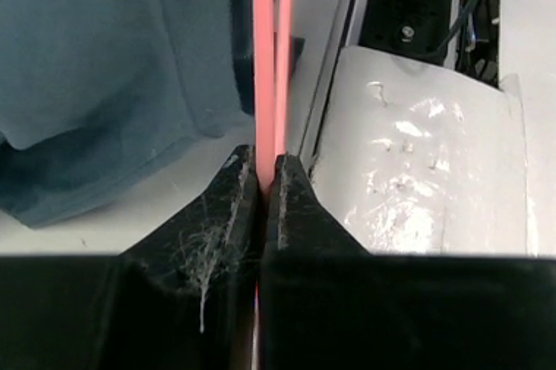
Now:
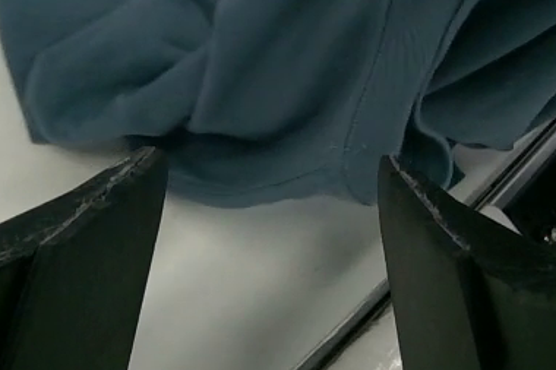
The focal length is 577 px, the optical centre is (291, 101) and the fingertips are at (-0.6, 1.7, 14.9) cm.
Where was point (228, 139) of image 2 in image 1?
[66, 137]
